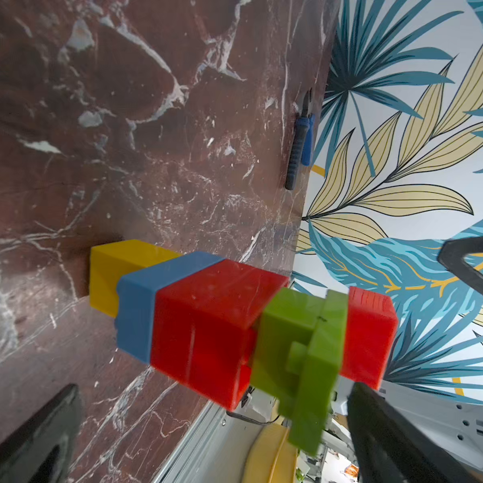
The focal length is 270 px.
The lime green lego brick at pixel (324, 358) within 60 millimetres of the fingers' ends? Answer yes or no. yes
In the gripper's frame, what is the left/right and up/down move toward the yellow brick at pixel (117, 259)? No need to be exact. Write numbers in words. left by fifty millimetres and up by eighteen millimetres
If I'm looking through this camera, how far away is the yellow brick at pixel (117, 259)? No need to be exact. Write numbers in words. one hundred thirty-seven millimetres
